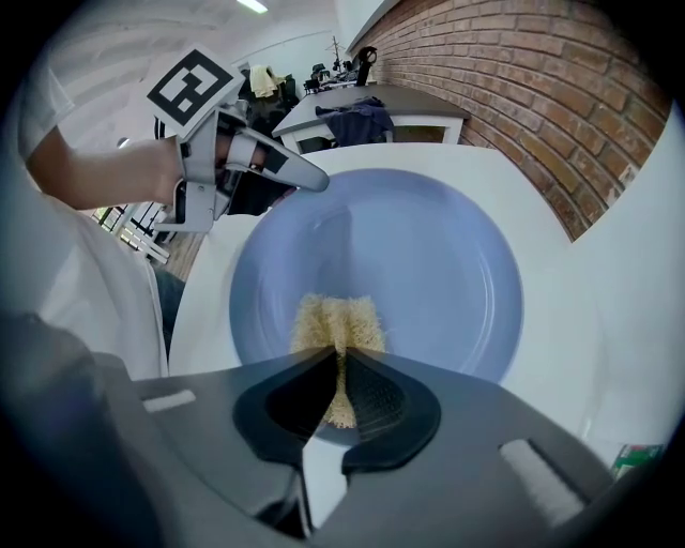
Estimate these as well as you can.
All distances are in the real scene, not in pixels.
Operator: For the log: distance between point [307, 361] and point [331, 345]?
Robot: 1 inch
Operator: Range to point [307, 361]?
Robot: 3 inches
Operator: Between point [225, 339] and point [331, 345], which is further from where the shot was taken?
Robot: point [225, 339]
